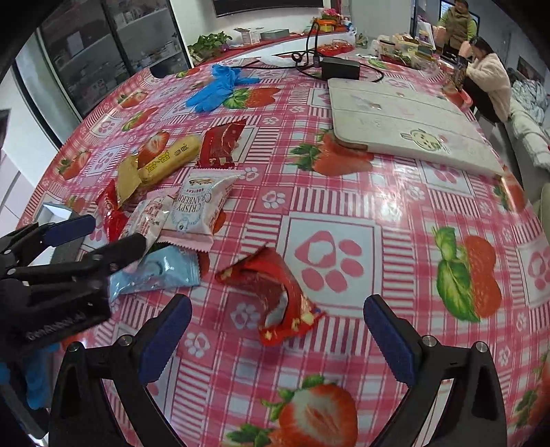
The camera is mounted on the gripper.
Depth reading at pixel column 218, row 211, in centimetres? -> 16.0 centimeters
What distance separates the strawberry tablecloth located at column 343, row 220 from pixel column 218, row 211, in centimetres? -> 9.7 centimeters
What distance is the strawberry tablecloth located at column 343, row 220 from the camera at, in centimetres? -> 15.5 centimeters
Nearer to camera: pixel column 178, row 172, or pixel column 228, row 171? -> pixel column 228, row 171
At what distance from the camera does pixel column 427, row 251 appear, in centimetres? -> 13.4 centimeters
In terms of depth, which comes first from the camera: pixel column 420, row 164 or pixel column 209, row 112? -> pixel column 420, row 164
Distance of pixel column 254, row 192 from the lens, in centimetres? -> 17.9 centimeters
